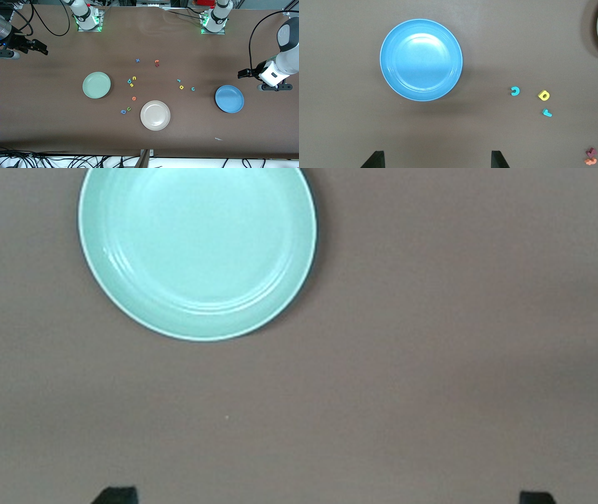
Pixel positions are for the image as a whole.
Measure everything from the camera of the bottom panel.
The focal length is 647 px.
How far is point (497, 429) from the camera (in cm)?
60.5
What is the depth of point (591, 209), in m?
0.562
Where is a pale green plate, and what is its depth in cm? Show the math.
Location: (199, 223)
Endpoints: (79, 223), (317, 223)
Size in pixels = 317 - 79 = 238 px
Real size ≈ 20.0 cm
Distance from the camera = focal length × real size / size in pixels = 647 × 20.0 / 238 = 54.4 cm
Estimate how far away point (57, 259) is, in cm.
57.0
